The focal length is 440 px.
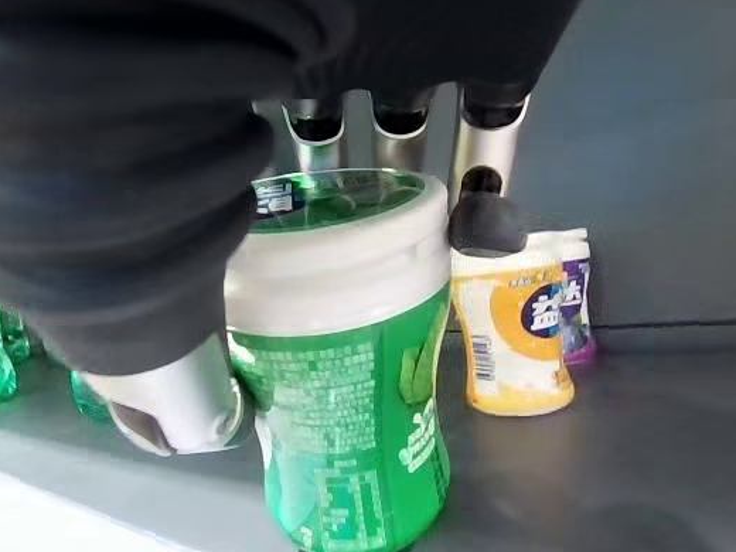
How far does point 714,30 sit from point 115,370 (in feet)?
1.095

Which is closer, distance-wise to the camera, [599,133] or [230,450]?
[230,450]

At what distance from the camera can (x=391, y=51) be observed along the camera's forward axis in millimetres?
76

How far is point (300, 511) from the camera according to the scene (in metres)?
0.116

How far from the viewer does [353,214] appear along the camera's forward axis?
93 mm

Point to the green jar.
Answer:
[347,371]

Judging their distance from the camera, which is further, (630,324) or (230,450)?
(630,324)

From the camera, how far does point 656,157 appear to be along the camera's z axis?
0.285 m

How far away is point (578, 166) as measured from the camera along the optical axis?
309 mm

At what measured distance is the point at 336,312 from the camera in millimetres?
90

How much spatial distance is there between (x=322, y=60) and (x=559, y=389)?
19.4 centimetres

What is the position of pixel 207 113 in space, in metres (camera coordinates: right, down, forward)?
(-0.018, -0.018, 0.050)

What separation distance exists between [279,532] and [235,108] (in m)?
0.144

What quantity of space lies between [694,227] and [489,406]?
186 millimetres

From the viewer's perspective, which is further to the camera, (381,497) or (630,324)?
(630,324)

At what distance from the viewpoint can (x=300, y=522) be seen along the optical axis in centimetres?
11.7

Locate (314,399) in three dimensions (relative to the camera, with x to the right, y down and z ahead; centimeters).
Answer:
(-1.2, 2.7, 9.7)

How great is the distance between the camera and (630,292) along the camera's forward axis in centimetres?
30.4
